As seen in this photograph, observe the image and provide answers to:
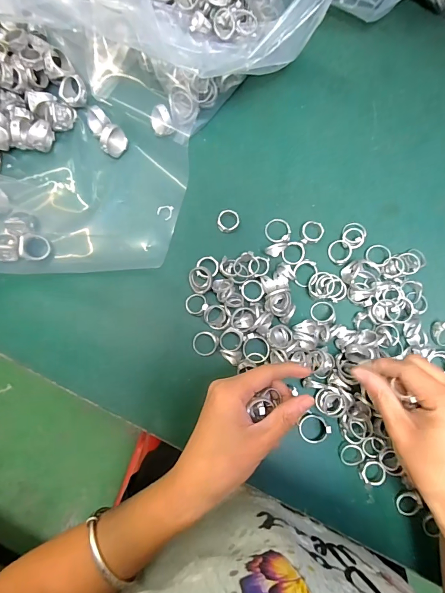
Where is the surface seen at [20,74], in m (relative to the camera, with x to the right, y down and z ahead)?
(-0.188, -0.207, 0.324)

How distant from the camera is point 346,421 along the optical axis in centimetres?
32.2

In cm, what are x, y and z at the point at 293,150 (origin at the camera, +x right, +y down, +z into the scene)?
(7.6, -15.6, 37.2)

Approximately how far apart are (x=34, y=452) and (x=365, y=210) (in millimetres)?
1042

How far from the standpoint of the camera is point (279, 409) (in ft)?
0.865

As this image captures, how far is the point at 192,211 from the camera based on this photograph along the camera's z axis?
348 mm

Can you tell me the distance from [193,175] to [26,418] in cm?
92.8

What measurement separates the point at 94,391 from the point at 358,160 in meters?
0.359

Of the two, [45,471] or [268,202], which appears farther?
[45,471]

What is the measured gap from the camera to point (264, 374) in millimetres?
270

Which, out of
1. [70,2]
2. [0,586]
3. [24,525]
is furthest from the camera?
[24,525]

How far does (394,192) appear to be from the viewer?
37.3cm

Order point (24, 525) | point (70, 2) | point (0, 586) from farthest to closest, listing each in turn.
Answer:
point (24, 525) > point (70, 2) > point (0, 586)

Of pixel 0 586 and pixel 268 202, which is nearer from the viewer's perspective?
pixel 0 586

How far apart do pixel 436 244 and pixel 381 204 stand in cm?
7.1

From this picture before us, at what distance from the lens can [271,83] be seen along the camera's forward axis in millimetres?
378

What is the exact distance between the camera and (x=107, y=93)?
0.348 m

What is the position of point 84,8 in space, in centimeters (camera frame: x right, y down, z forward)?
(-13.5, -28.2, 34.1)

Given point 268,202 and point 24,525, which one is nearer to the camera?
point 268,202

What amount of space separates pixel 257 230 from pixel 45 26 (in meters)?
0.294

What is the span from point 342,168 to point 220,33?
17.6cm

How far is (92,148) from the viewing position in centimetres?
35.1

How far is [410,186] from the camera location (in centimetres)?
37.6
